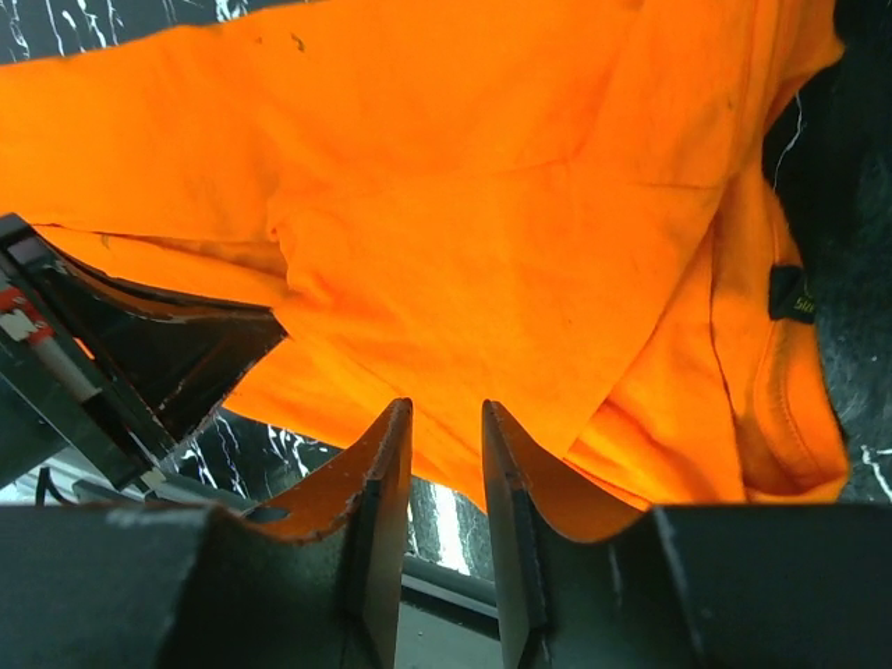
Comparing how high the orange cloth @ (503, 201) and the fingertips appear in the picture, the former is higher.
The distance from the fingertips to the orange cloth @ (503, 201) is 4 inches.
